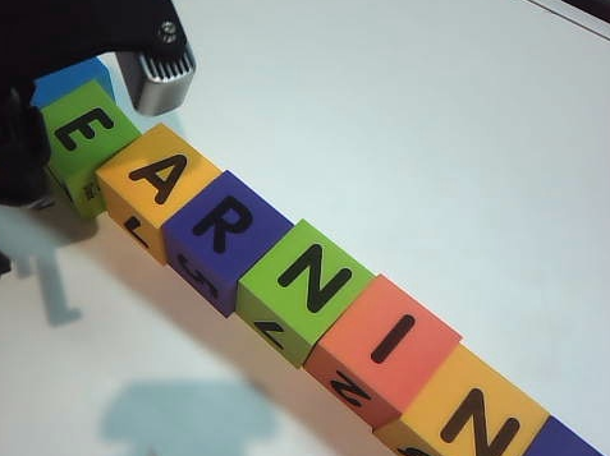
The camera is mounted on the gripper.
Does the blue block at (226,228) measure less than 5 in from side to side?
Yes.

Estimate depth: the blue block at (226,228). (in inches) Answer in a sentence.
The blue block at (226,228) has a depth from the camera of 12.1 in.

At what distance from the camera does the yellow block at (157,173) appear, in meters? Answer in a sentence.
Seen from the camera, the yellow block at (157,173) lies at a depth of 0.319 m.

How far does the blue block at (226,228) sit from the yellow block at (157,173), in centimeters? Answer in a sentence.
A straight line from the yellow block at (157,173) to the blue block at (226,228) would be 5.0 cm long.

